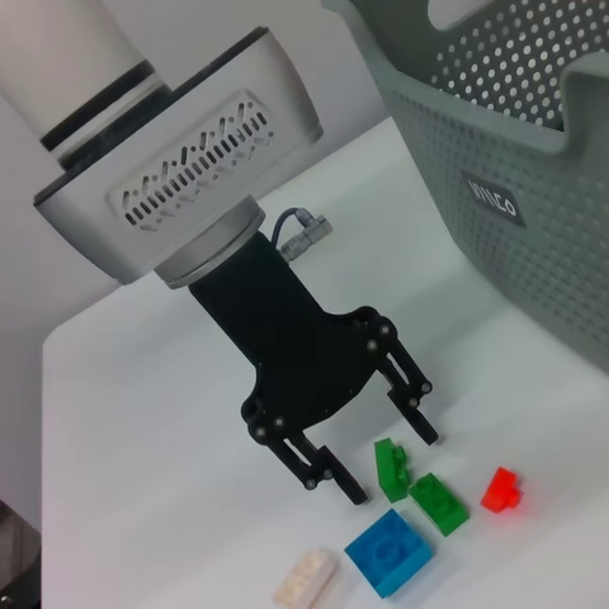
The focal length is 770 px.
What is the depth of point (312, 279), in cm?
61.5
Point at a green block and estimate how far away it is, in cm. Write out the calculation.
Position in the image: (435, 500)
Edges: (420, 479), (459, 526)
Size in the image = sqrt((459 - 420)^2 + (526 - 479)^2) = 61 px
Real size ≈ 3.2 cm
Distance = focal length * real size / size in the image = 770 * 3.2 / 61 = 40.4 cm
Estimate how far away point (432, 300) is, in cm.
52.0
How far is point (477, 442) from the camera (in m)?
0.407
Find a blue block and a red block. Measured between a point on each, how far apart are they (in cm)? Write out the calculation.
Blue block: pixel (390, 552), depth ≈ 36.7 cm
Red block: pixel (503, 495), depth ≈ 36.1 cm
Gap across the image ≈ 6.0 cm
Depth gap = 36.7 - 36.1 = 0.6 cm
Distance = sqrt(gap across the image^2 + depth gap^2) = sqrt(6.0^2 + 0.6^2) = 6.0 cm
